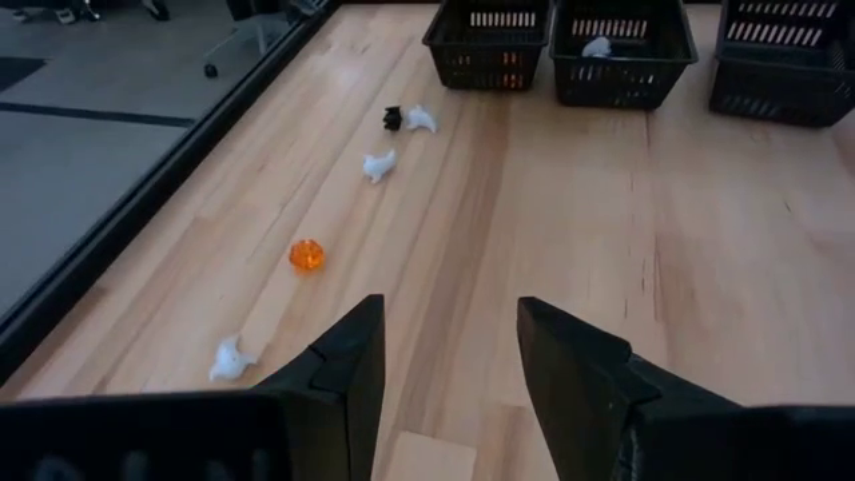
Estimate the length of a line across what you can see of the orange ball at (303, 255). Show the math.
True span ≈ 2.3 cm
Edge pixels: (290, 255), (323, 255)
Span in the image = 323 - 290 = 33 px
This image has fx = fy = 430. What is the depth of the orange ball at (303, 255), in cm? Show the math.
Distance from the camera = focal length * true span / span in the image = 430 * 2.3 / 33 = 30.0 cm
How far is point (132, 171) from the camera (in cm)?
185.6
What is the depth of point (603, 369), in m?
0.07
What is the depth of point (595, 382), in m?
0.07
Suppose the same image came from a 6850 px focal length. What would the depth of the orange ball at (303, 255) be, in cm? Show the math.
Distance from the camera = focal length * true span / span in the image = 6850 * 2.3 / 33 = 477.4 cm
